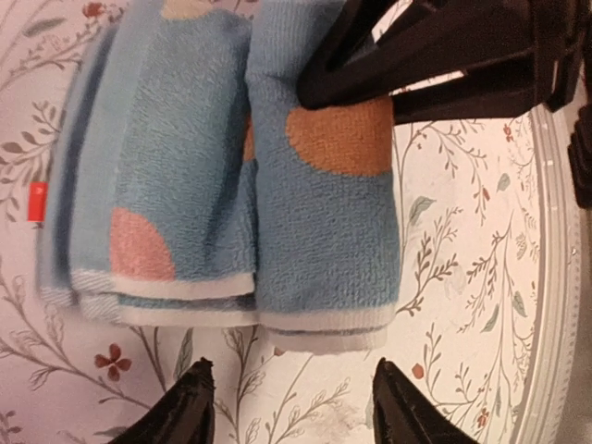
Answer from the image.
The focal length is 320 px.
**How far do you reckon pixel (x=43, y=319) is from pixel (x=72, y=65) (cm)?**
11 cm

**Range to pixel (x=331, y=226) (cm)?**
9 cm

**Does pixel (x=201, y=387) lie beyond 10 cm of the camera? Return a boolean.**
false

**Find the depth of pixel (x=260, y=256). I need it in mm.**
100 mm

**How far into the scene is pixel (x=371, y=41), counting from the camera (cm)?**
10 cm

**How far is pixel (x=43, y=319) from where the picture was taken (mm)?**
89 mm

